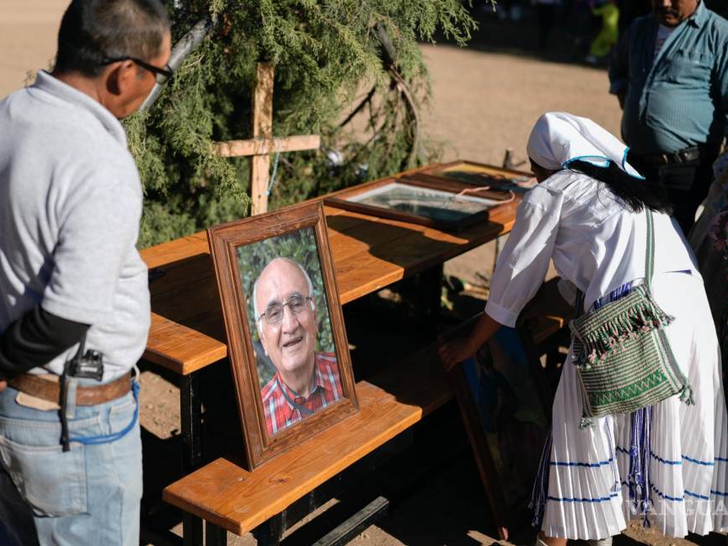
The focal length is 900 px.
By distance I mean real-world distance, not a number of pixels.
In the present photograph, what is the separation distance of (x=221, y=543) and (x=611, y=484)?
121 cm

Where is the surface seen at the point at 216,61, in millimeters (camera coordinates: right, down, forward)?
(-674, -963, 4108)

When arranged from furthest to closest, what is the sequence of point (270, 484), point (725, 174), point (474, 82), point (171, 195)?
point (474, 82) > point (171, 195) > point (725, 174) > point (270, 484)

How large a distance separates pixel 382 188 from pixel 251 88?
82 cm

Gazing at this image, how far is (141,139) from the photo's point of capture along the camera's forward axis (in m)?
3.96

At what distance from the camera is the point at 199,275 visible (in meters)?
3.11

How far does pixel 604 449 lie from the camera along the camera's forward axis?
2.80 m

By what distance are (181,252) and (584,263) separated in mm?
1460

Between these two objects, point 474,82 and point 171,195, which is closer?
point 171,195

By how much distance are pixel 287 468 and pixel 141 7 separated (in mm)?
1395

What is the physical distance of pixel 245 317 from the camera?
250cm

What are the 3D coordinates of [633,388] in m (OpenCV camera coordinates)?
(0.79, 0.34, 2.64)

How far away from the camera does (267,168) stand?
13.3 feet

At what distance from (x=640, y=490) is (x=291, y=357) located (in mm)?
1178

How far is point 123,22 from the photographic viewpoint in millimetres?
1713

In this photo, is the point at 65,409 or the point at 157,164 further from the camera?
the point at 157,164

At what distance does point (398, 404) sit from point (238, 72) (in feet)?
6.04

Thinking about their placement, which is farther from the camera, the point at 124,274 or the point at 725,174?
the point at 725,174

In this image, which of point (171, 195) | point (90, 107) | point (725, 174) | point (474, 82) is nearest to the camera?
point (90, 107)

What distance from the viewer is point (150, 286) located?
9.76 ft

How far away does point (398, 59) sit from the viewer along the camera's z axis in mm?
4469

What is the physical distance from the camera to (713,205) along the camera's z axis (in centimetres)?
345

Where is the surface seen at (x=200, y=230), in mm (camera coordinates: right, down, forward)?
(-848, -220, 4659)
